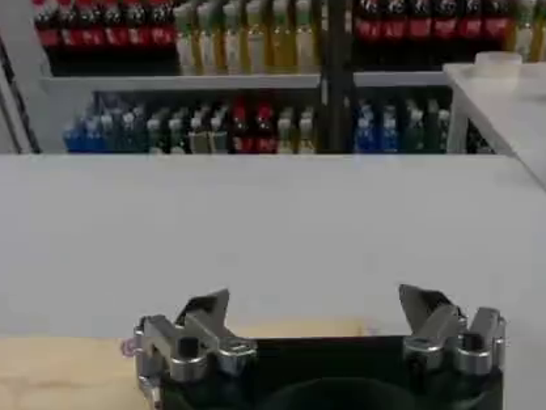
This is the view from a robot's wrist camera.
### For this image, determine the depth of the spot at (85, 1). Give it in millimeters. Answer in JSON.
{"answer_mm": 1349}

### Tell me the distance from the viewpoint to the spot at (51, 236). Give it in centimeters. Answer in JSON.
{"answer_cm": 47}

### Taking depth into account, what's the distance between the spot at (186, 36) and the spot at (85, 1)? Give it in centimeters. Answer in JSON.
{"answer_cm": 33}

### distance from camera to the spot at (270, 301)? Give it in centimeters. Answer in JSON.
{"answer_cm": 36}

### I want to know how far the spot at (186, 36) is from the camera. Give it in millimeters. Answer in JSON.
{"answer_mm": 1316}

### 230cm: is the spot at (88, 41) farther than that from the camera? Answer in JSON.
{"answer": false}

